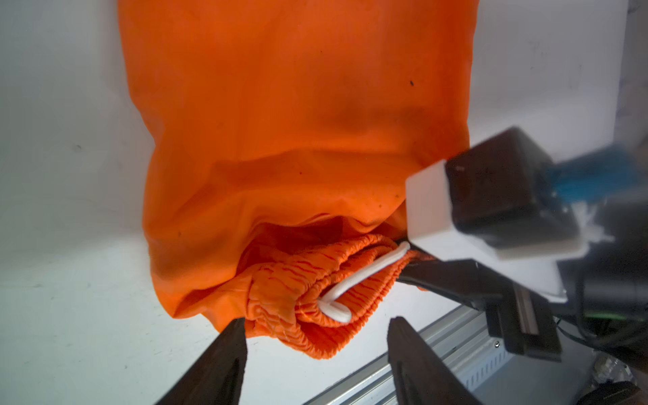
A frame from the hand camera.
Would the hand remain short of the white drawstring at (334, 309) following a 0.022 meters forward move along its axis? Reply YES or NO.
YES

